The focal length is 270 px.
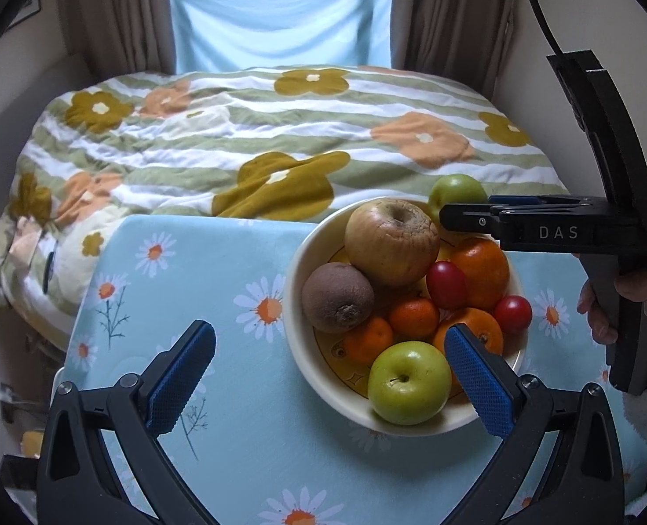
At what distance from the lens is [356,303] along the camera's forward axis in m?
0.17

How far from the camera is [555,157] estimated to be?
68.6cm

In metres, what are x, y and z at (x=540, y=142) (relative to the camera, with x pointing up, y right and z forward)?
(0.472, 0.880, 0.752)

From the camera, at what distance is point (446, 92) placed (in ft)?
2.69

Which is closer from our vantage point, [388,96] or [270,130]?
[270,130]

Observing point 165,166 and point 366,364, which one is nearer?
point 366,364

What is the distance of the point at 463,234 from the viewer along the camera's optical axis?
0.20 m

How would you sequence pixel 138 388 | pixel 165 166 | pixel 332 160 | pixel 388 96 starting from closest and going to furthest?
pixel 138 388 → pixel 332 160 → pixel 165 166 → pixel 388 96

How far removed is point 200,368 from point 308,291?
0.326ft

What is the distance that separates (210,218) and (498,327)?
0.29 m

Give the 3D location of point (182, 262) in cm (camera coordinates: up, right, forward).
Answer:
(-0.2, -14.0, 24.5)

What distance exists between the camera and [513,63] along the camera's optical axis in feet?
2.45

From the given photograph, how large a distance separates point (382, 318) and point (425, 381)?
6.1 centimetres

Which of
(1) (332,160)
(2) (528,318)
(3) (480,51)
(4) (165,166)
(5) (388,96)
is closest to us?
(2) (528,318)

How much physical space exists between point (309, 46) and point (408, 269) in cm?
138.4

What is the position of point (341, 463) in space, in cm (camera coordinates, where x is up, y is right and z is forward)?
(-14.9, 1.2, 15.9)

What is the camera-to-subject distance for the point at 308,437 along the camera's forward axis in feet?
0.56

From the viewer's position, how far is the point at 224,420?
0.17 metres

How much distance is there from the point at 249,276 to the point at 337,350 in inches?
4.05

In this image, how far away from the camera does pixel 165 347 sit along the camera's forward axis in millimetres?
201

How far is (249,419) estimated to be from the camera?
0.18 m

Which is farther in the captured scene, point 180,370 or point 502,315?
point 502,315

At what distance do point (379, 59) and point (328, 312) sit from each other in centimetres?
147.5
